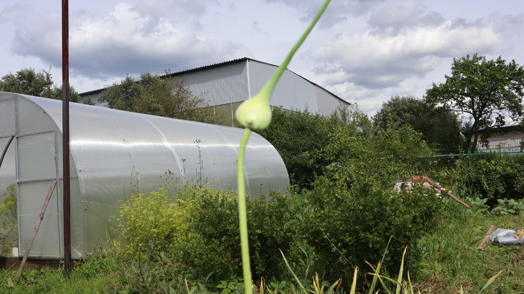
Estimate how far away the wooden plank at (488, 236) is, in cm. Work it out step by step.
Endpoints: (494, 225), (479, 250)
True size ≈ 41.8 cm
Apparent size = √((494 - 479)² + (250 - 225)²) = 29 px
Focal length ≈ 370 px
Depth = focal length × true size / apparent size = 370 × 41.8 / 29 = 533.3 cm
